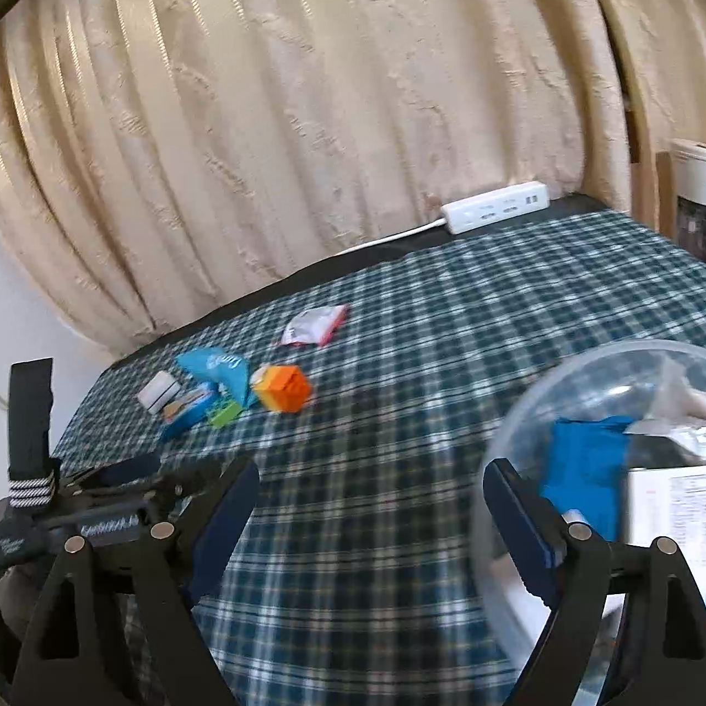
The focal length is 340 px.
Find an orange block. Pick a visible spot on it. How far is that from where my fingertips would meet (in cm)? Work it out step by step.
Where the fingertips would meet: pixel (372, 461), depth ≈ 12.9 cm
Orange block: pixel (281, 386), depth ≈ 29.6 cm
Ahead = object depth − fingertip depth = 29.6 − 12.9 = 16.7 cm
Right of the fingertips ≈ -8.0 cm
Down from the fingertips ≈ -2.0 cm
Straight-line distance = √(ahead² + right² + down²) = √(16.7² + (-8.0)² + (-2.0)²) = 18.6 cm
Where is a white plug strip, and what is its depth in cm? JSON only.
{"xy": [507, 202], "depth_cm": 46.4}
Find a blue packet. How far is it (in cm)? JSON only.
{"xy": [208, 364], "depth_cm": 32.9}
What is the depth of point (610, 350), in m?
0.19
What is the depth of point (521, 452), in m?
0.18
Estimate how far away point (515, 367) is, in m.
0.25
